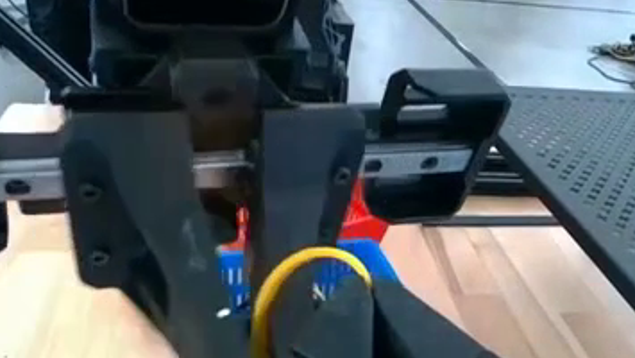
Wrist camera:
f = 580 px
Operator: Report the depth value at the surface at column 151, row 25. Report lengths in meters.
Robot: About 0.156 m from the camera.
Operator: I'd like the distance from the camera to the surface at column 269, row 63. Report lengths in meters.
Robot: Depth: 0.166 m.
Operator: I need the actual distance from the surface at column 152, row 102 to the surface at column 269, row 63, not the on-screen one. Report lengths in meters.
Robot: Looks like 0.034 m.
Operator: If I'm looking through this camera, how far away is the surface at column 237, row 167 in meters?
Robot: The depth is 0.169 m.
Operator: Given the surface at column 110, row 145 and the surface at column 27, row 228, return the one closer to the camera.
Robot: The surface at column 110, row 145 is in front.
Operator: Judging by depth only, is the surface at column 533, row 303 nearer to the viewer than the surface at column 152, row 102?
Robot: No.
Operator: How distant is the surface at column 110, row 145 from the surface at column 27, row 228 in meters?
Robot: approx 0.453 m
